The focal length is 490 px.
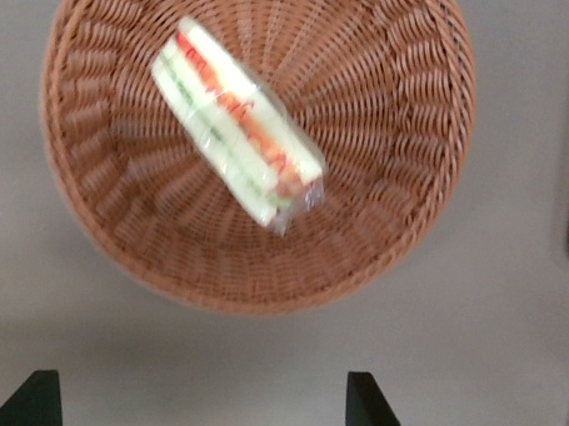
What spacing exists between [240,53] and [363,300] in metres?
0.24

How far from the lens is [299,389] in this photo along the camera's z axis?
486 millimetres

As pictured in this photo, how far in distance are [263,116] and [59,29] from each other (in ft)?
0.46

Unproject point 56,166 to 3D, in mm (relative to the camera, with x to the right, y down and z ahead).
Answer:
(-158, -32, 324)

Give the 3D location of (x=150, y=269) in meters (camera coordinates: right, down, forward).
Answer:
(-0.103, 0.043, 0.366)

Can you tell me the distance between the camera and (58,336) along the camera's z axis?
438 millimetres

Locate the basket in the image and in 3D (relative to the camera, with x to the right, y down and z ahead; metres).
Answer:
(90, 203), at (-0.142, -0.007, 0.344)

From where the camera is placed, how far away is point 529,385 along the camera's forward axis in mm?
508

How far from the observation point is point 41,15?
1.108 feet

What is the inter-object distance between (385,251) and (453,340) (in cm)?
16.3

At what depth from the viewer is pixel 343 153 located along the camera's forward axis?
0.39 meters

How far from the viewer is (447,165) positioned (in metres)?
0.35

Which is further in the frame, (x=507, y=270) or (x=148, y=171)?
(x=507, y=270)

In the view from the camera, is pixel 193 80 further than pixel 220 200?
No

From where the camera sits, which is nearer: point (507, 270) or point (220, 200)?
point (220, 200)

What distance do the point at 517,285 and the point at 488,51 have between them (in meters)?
0.21

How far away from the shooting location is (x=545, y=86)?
39.5 cm

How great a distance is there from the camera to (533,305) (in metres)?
0.47

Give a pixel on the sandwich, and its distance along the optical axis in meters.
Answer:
[236,141], 0.283 meters
